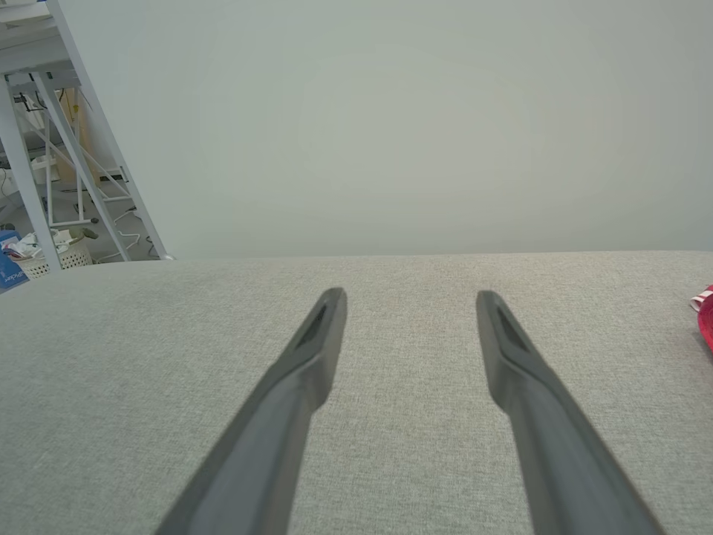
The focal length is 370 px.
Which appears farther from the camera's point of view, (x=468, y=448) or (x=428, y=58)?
(x=428, y=58)

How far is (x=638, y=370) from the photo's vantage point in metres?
0.24

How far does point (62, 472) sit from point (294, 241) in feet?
1.85

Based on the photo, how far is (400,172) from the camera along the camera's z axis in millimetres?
636

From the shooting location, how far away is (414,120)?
0.58 meters

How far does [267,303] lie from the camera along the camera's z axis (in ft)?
1.34

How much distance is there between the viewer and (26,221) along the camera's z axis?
8.089ft

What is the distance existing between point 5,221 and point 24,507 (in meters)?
3.07

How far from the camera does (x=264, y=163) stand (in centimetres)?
71.4

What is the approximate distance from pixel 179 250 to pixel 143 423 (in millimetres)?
697

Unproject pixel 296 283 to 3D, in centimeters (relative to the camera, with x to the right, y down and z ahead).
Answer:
(-7.0, 1.9, 44.4)

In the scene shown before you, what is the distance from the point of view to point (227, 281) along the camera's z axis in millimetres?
477

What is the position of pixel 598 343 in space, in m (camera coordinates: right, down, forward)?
(0.194, 0.061, 0.273)

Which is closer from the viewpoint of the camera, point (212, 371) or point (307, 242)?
point (212, 371)

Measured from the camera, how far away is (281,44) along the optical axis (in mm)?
592

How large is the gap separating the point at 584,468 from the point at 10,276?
7.177ft

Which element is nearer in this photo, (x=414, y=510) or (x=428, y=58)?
(x=414, y=510)

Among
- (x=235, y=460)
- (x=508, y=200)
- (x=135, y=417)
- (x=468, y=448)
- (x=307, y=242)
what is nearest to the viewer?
(x=235, y=460)

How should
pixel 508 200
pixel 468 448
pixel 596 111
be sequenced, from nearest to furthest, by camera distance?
pixel 468 448
pixel 596 111
pixel 508 200

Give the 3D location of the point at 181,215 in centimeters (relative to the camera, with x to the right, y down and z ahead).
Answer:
(-38.5, -11.6, 85.0)

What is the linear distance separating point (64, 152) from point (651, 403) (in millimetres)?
3003

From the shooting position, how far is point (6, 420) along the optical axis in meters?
0.32

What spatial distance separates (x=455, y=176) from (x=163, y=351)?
1.596 feet
